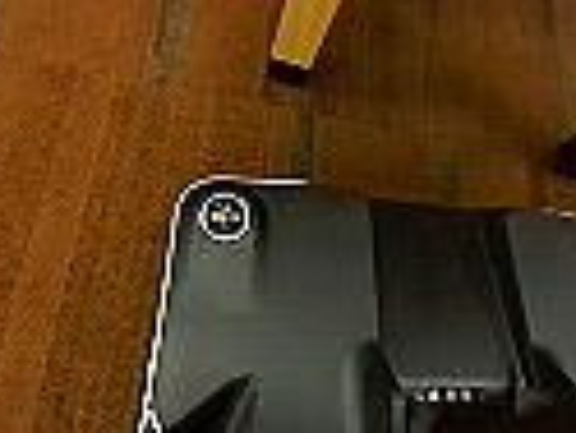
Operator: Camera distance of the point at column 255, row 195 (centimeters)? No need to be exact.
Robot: 48 centimeters.
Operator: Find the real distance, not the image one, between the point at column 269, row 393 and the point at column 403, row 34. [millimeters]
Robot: 870 millimeters.
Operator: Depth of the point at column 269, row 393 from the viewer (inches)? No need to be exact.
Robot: 16 inches.
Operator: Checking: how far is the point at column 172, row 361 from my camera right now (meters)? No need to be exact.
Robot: 0.40 meters.
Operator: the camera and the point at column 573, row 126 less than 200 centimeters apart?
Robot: Yep.
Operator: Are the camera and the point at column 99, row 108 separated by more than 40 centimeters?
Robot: Yep.
